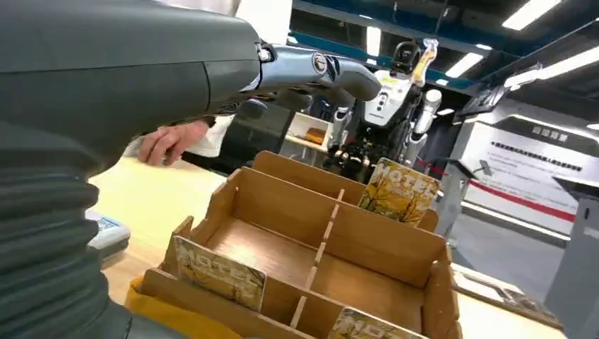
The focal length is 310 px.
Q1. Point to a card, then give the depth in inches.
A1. (x=220, y=270), 6.4 inches

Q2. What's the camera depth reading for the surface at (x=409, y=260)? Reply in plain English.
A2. The distance between the lens and the surface at (x=409, y=260) is 10.7 inches.

